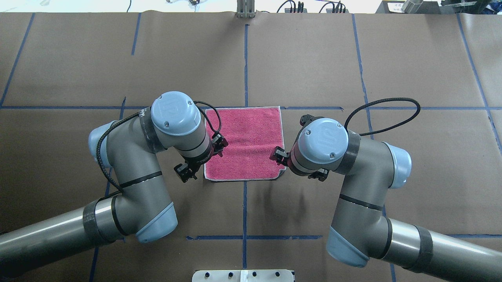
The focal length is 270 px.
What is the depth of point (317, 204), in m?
0.790
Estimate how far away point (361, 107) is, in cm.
91.9
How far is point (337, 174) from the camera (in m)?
0.821
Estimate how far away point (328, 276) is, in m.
0.723
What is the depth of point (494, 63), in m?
0.971
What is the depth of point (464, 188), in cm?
81.4
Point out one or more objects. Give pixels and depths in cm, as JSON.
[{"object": "aluminium frame post", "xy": [245, 8], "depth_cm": 98.9}, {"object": "silver metal cup", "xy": [410, 6], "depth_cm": 107.5}, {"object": "black tray under cup", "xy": [386, 7], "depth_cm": 110.4}]
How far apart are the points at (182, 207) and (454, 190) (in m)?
0.796
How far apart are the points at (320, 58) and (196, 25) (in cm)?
47.2
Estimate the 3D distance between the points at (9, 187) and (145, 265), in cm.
46.8
